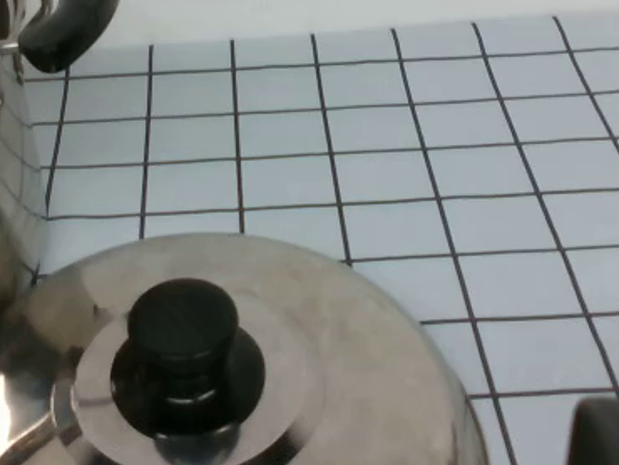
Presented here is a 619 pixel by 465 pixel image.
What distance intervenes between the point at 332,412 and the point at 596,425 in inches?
10.00

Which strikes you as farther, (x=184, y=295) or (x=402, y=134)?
(x=402, y=134)

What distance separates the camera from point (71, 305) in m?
0.407

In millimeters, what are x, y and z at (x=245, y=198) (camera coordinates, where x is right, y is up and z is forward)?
(-32, 17, 506)

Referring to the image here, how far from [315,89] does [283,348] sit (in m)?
0.230

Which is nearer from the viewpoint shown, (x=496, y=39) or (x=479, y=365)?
(x=479, y=365)

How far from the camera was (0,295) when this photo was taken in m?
0.421

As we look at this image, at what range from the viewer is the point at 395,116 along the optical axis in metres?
0.554

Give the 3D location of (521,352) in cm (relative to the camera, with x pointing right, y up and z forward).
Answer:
(8.9, -5.0, 43.8)

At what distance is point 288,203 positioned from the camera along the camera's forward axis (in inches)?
19.83

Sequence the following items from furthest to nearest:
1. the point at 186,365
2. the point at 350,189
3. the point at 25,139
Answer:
the point at 350,189 → the point at 25,139 → the point at 186,365

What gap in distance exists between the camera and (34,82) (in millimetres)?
571

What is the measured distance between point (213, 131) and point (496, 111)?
0.154 metres

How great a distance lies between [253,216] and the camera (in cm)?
49.6

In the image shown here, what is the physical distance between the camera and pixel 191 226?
0.490 m

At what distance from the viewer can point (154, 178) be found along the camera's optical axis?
516 mm

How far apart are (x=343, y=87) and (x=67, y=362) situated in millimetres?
259

